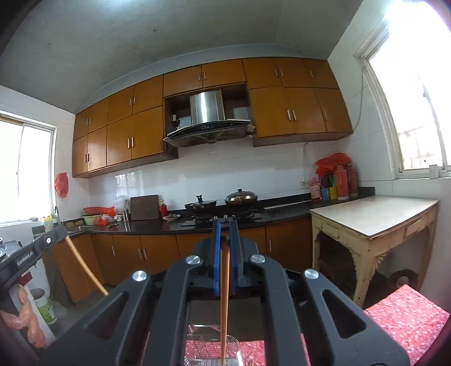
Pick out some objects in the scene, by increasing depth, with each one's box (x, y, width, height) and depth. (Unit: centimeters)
red thermos: [334, 165, 15, 35]; 141.7 cm
range hood: [163, 90, 92, 57]; 146.2 cm
black frying pan: [185, 195, 32, 20]; 149.6 cm
gas stove: [181, 212, 81, 17]; 150.0 cm
silver wok with lid: [224, 189, 34, 19]; 151.1 cm
red plastic bag: [316, 152, 35, 23]; 161.3 cm
red plastic bag: [94, 217, 15, 9]; 170.6 cm
red bottle: [159, 200, 8, 18]; 186.5 cm
red plastic bag: [100, 206, 16, 11]; 188.4 cm
brown cutting board: [130, 195, 30, 25]; 189.7 cm

